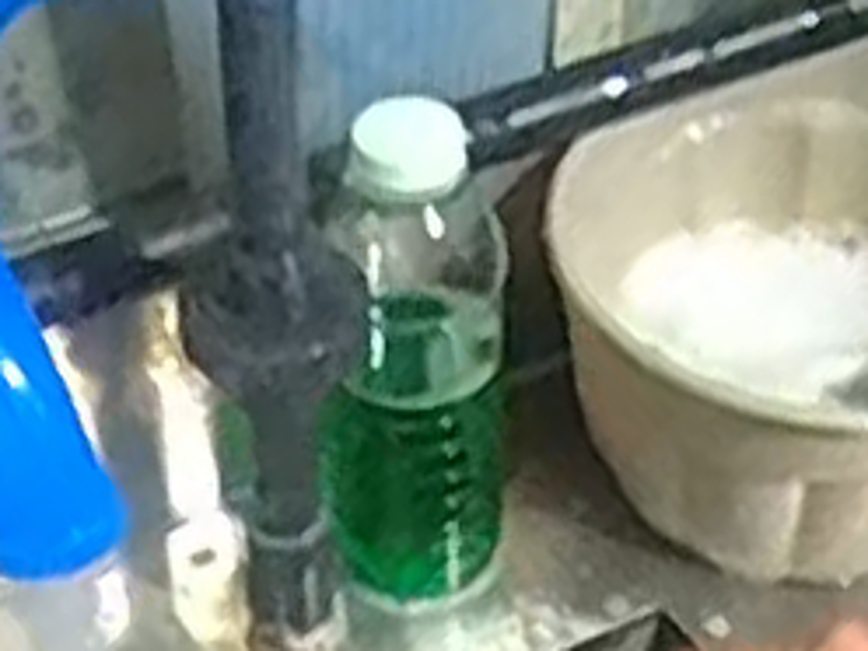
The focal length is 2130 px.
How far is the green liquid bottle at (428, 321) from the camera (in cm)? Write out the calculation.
Edges: (418, 96), (418, 608)
Actual size ≈ 15.7 cm
Size in the image = 608 - 96 = 512 px
Distance from the camera = focal length * actual size / size in the image = 2130 * 15.7 / 512 = 65.3 cm
